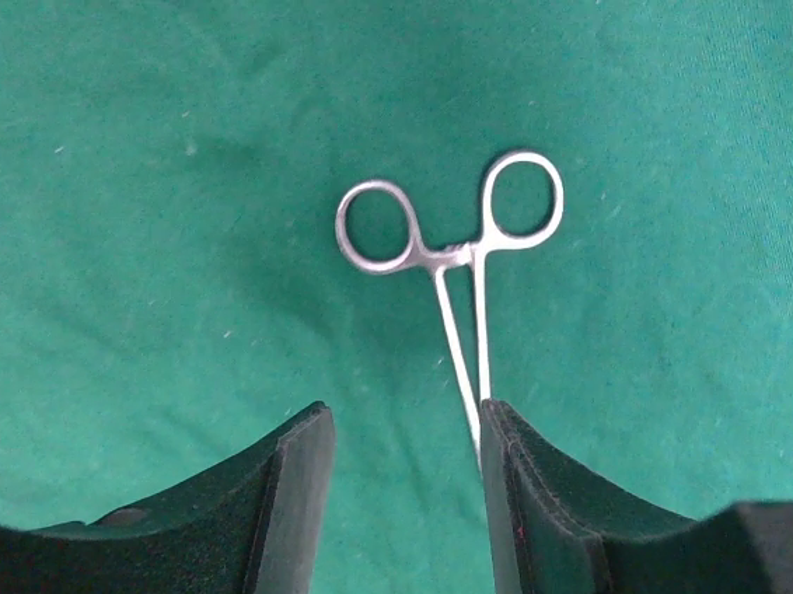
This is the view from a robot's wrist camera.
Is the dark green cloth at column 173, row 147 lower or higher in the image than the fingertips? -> The dark green cloth at column 173, row 147 is higher in the image.
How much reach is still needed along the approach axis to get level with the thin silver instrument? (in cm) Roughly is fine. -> 4 cm in the pointing direction.
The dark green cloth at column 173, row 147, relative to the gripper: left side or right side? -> Left, no doubt.
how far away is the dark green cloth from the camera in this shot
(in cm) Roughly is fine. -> Looks like 14 cm.
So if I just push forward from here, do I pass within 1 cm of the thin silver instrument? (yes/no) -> no
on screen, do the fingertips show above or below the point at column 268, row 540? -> In the picture, the fingertips are above the point at column 268, row 540.
